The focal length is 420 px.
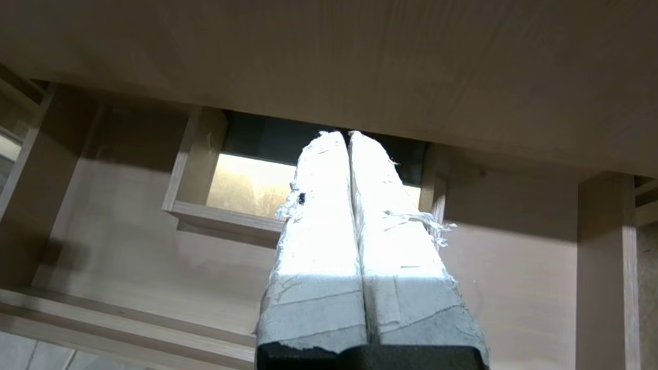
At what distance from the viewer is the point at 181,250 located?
2.224 ft

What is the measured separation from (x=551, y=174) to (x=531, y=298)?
0.644 feet

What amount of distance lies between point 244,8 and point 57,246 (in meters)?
0.579

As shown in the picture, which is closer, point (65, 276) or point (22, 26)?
point (22, 26)

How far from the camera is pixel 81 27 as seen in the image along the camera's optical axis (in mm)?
415

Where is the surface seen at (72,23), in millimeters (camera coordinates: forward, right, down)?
(410, -263, -165)

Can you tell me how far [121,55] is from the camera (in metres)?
0.461

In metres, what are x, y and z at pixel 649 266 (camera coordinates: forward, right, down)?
(0.688, 0.510, 0.129)

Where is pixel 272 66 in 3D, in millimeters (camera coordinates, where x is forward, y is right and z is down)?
(425, -59, -122)

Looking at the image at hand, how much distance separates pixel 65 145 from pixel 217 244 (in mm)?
311

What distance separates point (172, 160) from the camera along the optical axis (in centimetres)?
71.4

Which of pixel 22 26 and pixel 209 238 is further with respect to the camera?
pixel 209 238

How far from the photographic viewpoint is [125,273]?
671 mm

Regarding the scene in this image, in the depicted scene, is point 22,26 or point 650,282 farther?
point 650,282

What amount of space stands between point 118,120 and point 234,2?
50.7cm

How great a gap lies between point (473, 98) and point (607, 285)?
1.221 feet

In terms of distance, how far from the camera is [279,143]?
756 mm

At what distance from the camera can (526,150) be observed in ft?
1.686

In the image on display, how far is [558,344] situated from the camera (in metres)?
0.639

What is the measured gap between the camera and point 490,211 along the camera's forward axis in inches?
27.45

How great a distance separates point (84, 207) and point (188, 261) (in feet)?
0.696
